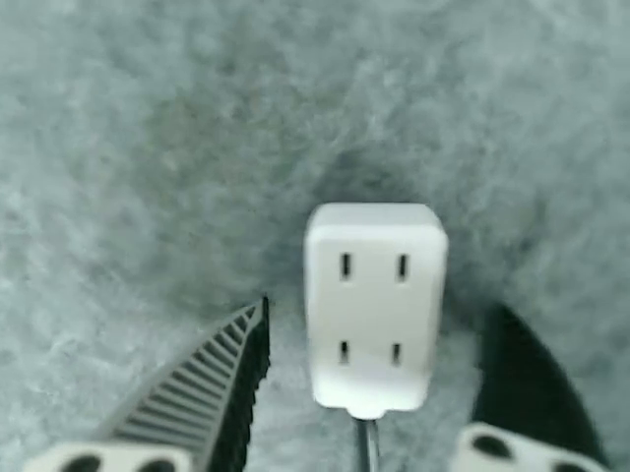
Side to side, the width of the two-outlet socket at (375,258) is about 3 cm.
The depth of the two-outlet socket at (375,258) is 10 cm.
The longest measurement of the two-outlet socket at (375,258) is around 5 cm.
